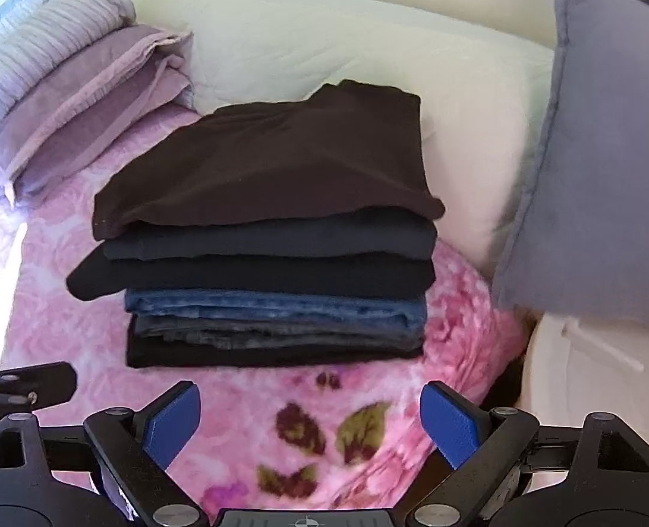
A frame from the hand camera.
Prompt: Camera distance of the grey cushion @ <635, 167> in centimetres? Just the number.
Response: 39.0

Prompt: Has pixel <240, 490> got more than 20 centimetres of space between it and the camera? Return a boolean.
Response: True

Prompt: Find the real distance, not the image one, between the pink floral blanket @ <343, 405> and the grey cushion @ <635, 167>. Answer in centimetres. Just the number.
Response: 41.9

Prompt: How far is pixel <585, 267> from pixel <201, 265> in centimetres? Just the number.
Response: 43.7

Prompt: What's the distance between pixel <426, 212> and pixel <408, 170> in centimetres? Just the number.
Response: 6.8

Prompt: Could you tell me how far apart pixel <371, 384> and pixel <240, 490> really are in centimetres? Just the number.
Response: 18.5

